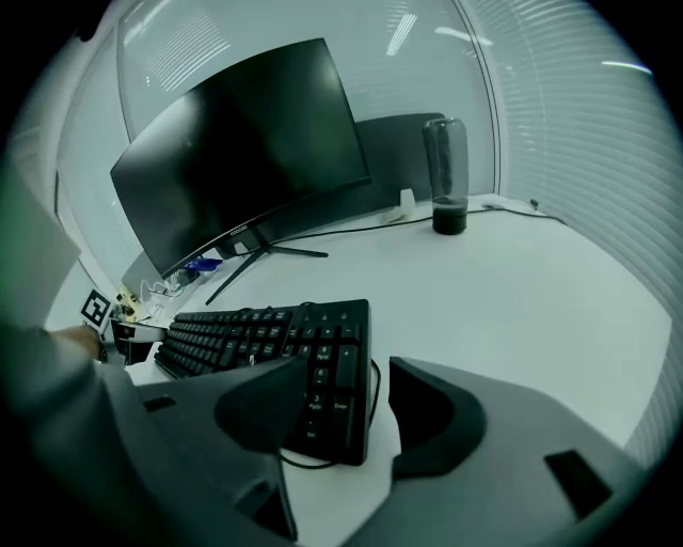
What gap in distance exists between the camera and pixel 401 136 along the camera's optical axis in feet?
1.03

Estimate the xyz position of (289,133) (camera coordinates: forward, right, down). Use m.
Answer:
(0.243, -0.104, -0.277)

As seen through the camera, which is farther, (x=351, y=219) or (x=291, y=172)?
(x=351, y=219)

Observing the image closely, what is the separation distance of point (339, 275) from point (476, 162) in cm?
56.0

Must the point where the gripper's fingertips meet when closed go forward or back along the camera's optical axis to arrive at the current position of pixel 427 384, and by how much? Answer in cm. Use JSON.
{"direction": "back", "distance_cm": 5.1}

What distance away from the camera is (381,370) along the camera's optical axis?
5.53 inches

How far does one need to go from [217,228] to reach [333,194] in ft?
0.89

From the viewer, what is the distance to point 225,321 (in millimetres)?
195

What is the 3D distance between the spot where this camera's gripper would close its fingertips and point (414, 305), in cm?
12.3

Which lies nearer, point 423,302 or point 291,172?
point 423,302

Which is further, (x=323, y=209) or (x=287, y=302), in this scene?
(x=323, y=209)

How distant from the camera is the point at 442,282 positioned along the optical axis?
19.5 centimetres

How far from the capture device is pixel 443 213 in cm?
25.5

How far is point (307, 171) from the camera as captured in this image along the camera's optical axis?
287 millimetres

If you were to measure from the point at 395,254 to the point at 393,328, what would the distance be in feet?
0.47

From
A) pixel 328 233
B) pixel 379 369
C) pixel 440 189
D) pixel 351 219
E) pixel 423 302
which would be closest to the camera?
pixel 379 369

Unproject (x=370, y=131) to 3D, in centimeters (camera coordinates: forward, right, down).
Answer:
(31.3, 6.7, -35.2)

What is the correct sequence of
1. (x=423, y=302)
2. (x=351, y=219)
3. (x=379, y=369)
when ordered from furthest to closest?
1. (x=351, y=219)
2. (x=423, y=302)
3. (x=379, y=369)

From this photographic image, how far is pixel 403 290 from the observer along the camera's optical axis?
207mm

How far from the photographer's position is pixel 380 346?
15.9 centimetres

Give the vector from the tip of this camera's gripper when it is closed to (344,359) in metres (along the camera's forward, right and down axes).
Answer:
(0.019, 0.008, 0.016)

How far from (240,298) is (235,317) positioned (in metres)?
0.14

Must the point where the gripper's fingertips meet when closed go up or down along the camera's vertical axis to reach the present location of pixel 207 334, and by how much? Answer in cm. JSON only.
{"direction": "down", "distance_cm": 3.2}

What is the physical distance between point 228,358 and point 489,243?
15.92 inches

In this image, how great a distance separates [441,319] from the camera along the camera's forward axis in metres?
0.16

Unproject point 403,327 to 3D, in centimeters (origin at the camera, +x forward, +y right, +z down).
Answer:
(16.8, 6.7, 5.6)

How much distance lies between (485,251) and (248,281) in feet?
1.58
